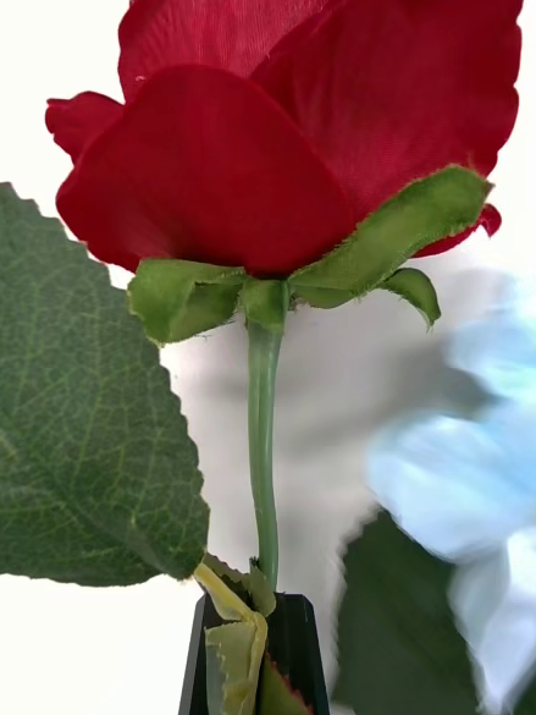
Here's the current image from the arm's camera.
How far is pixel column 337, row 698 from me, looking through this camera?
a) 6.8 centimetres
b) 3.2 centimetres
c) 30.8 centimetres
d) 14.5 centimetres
d
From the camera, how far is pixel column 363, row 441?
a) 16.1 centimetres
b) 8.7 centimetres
a
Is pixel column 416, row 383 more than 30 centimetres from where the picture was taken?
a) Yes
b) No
b
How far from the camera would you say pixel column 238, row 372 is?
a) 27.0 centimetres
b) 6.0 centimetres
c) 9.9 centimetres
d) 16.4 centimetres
d
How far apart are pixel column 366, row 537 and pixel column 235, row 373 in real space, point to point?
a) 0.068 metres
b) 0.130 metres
a
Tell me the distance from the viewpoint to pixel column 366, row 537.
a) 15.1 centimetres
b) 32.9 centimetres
a
